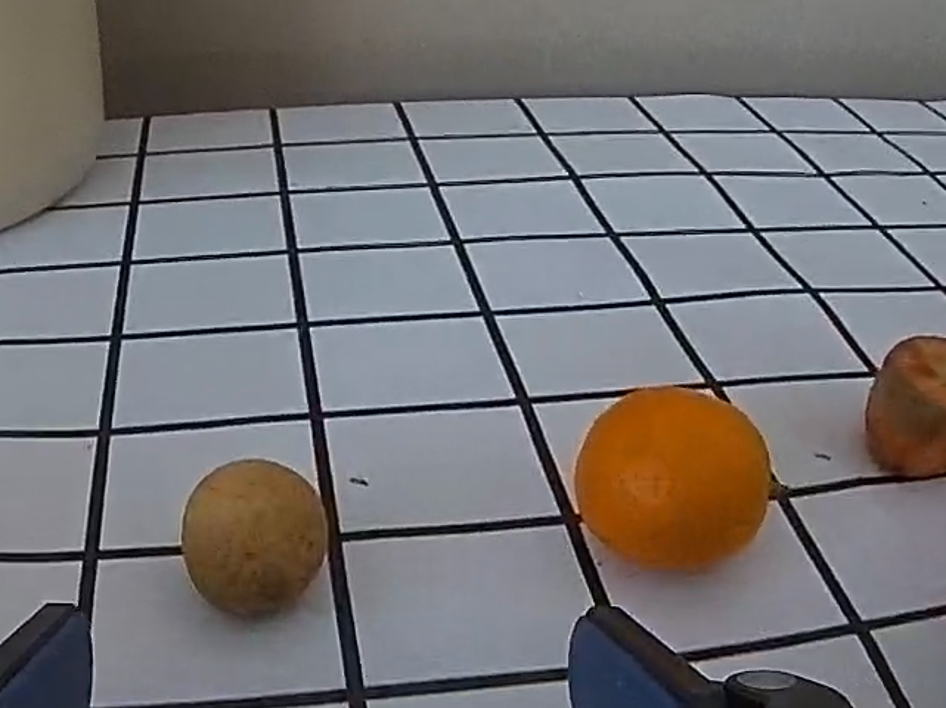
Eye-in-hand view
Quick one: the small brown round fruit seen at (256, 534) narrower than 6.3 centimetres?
yes
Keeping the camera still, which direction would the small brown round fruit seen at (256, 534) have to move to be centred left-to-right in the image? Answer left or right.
right
